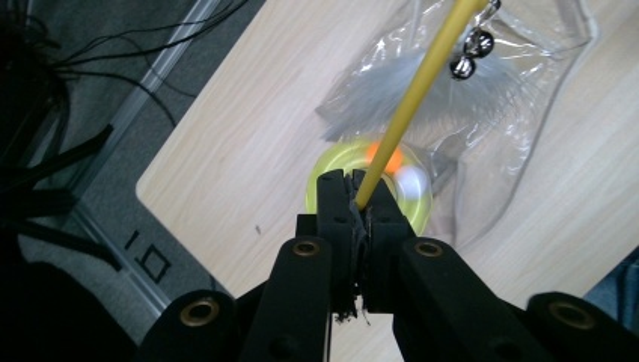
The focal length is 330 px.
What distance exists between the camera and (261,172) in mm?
512

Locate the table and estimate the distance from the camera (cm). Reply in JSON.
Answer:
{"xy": [249, 151], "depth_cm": 51.7}

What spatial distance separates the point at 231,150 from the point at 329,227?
1.527ft

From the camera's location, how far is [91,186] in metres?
1.385

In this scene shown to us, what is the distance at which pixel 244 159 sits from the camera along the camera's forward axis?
519 millimetres

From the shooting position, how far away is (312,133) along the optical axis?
0.492m

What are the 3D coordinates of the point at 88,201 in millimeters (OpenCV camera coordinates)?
(-991, 86, 1389)

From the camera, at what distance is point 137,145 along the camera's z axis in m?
1.328

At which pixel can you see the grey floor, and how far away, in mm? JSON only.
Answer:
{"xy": [113, 187], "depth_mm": 1359}

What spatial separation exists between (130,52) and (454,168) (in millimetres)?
1399

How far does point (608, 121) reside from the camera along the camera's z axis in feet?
1.331

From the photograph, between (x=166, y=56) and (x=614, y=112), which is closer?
(x=614, y=112)

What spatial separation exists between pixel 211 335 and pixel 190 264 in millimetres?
1361

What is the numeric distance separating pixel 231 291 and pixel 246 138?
0.249m

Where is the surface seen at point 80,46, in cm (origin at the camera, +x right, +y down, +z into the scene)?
(-101.8, -57.6, 138.2)

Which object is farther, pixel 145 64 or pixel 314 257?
pixel 145 64

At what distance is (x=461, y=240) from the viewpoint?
446 mm

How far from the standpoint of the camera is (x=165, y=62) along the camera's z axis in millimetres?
1293

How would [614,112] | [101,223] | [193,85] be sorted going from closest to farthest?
[614,112] → [193,85] → [101,223]
